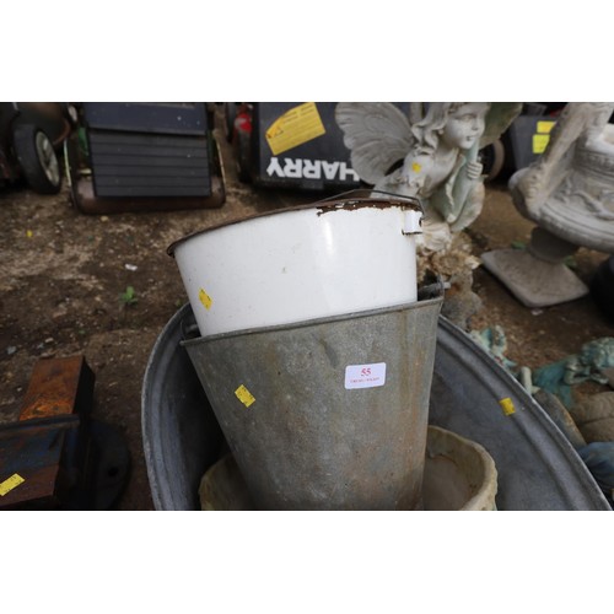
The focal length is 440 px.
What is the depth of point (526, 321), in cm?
112.9
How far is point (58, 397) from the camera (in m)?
0.666
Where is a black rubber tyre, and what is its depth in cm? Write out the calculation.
Location: (37, 159)
Edge pixels: (21, 124), (52, 193)
Apparent size = √((52 - 21)² + (193 - 124)²) = 76 px
Physical size ≈ 20.6 cm
Depth = focal length × physical size / apparent size = 440 × 20.6 / 76 = 119.3 cm
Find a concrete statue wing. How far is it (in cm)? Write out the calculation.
Location: (373, 136)
Edge pixels: (359, 102), (388, 171)
Apparent size = √((388 - 359)² + (171 - 102)²) = 75 px
Physical size ≈ 14.9 cm
Depth = focal length × physical size / apparent size = 440 × 14.9 / 75 = 87.4 cm
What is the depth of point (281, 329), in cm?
44.4
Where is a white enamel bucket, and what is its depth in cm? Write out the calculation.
Location: (301, 263)
Edge pixels: (186, 285), (414, 241)
Apparent size = √((414 - 186)² + (285 - 241)²) = 232 px
Physical size ≈ 24.0 cm
Depth = focal length × physical size / apparent size = 440 × 24.0 / 232 = 45.5 cm
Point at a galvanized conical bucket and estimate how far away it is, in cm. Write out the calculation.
Location: (326, 405)
Edge pixels: (215, 410), (426, 403)
Apparent size = √((426 - 215)² + (410 - 403)²) = 211 px
Physical size ≈ 22.8 cm
Depth = focal length × physical size / apparent size = 440 × 22.8 / 211 = 47.5 cm
